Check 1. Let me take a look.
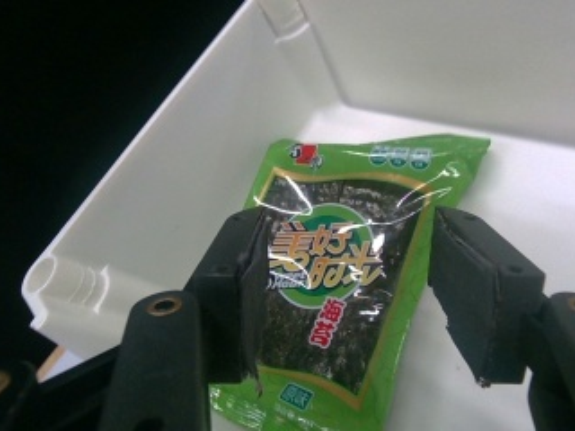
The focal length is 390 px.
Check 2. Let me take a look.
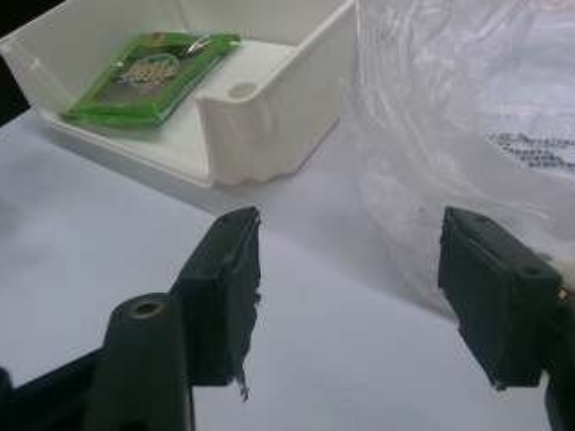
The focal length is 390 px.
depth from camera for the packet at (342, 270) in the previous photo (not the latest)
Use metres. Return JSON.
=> {"answer_m": 0.165}
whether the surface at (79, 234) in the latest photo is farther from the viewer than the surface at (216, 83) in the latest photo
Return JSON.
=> {"answer": false}
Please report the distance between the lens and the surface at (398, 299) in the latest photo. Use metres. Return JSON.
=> {"answer_m": 0.198}
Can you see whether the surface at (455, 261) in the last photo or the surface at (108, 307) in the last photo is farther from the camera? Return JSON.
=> {"answer": "surface at (108, 307) in the last photo"}
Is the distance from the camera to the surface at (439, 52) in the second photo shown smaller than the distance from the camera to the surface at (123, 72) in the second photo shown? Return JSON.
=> {"answer": true}
